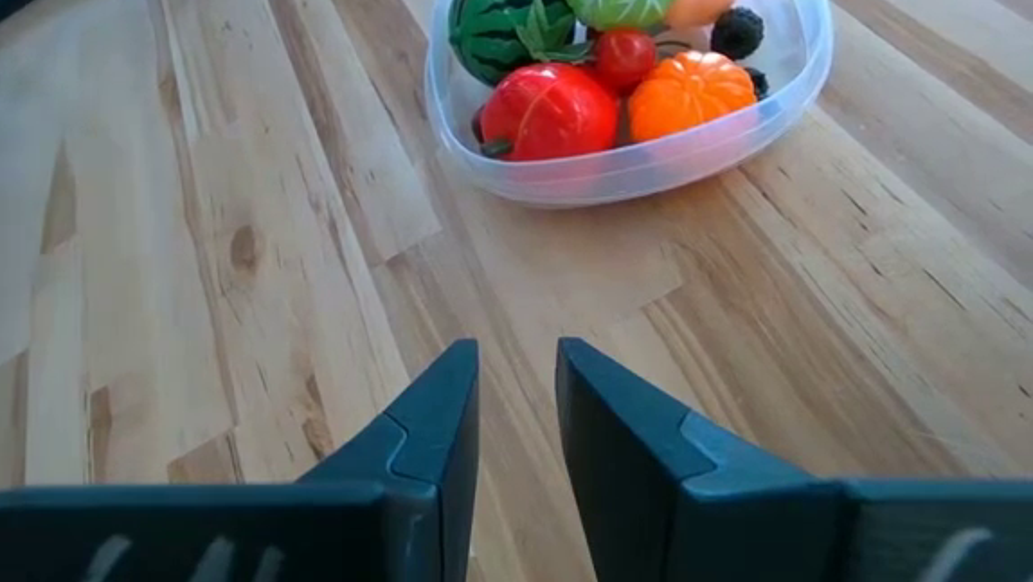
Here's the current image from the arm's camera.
**Question:** If the picture were mirrored horizontally, on which side of the orange ball at (x=691, y=96) would the striped green ball at (x=512, y=15) show up, left or right?
**Answer:** Right

**Question:** Would a robot that believes the orange ball at (x=691, y=96) is further left than the striped green ball at (x=512, y=15) in this view be mistaken?
**Answer:** Yes

